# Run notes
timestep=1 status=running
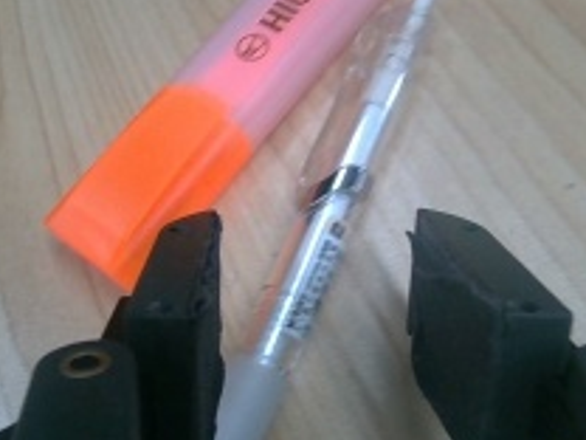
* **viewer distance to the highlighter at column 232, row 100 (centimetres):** 12.7
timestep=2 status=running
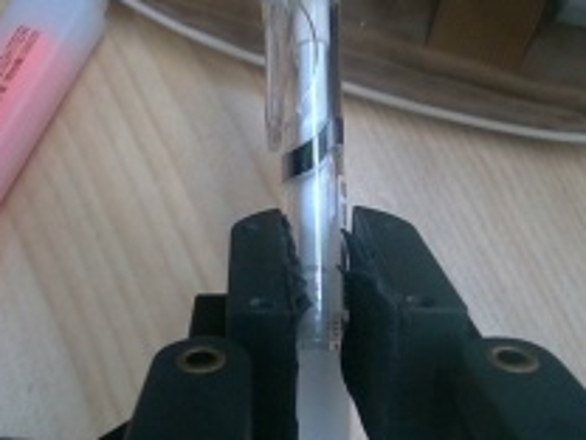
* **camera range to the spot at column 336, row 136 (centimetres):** 10.0
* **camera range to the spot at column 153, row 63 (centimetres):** 17.5
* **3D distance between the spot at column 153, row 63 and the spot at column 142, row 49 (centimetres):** 0.6
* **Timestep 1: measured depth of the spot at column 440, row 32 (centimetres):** 14.8
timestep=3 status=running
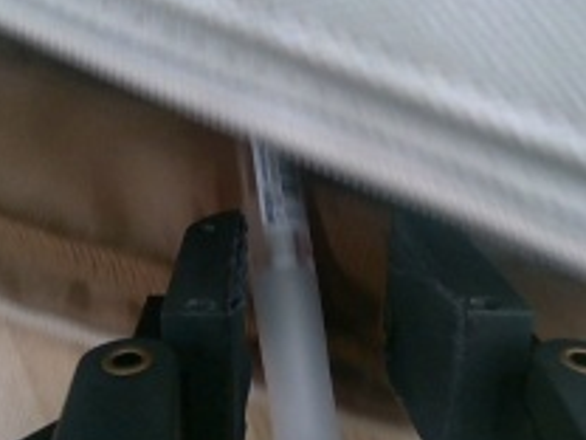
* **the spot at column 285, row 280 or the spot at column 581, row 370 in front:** spot at column 581, row 370
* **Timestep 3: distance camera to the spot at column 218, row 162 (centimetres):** 12.7
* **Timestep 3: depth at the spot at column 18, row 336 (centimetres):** 12.4
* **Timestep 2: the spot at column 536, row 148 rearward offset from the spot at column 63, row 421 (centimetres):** 2.7
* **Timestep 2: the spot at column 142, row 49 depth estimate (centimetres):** 17.6
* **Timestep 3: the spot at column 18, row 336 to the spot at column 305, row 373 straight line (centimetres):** 7.0
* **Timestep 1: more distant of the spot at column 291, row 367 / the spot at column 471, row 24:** spot at column 471, row 24
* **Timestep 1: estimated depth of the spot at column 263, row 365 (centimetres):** 11.1
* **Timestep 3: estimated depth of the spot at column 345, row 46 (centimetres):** 6.4
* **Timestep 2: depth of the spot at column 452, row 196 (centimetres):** 16.5
